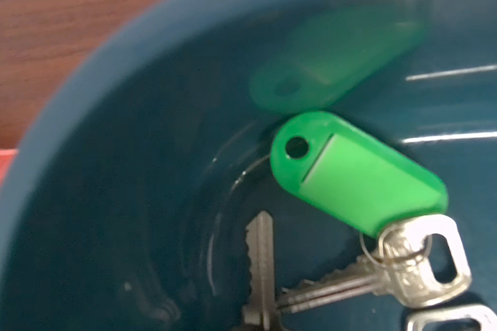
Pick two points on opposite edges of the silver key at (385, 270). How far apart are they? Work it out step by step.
Actual span ≈ 5.2 cm
Edges: (277, 300), (463, 250)
Span in pixels = √((463 − 277)² + (300 − 250)²) = 193 px
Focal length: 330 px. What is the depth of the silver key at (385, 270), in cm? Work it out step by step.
Depth = focal length × actual span ÷ span in pixels = 330 × 5.2 ÷ 193 = 8.9 cm
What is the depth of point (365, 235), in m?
0.09
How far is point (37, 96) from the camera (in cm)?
11.8
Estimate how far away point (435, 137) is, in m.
0.09
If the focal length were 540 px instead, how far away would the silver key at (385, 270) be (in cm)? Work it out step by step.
Depth = focal length × actual span ÷ span in pixels = 540 × 5.2 ÷ 193 = 14.5 cm
